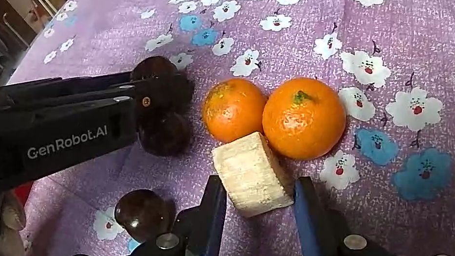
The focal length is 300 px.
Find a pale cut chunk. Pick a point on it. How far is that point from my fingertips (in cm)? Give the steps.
Where the fingertips would meet: pixel (259, 189), depth ≈ 12.9 cm
Pale cut chunk: pixel (254, 175), depth ≈ 11.5 cm
Ahead = object depth - fingertip depth = 11.5 - 12.9 = -1.4 cm
Right of the fingertips ≈ -0.2 cm
Down from the fingertips ≈ -1.0 cm
Straight-line distance = √(ahead² + right² + down²) = √((-1.4)² + (-0.2)² + (-1.0)²) = 1.7 cm
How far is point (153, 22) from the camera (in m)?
0.257
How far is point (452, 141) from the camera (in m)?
0.114
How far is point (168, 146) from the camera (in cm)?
15.6
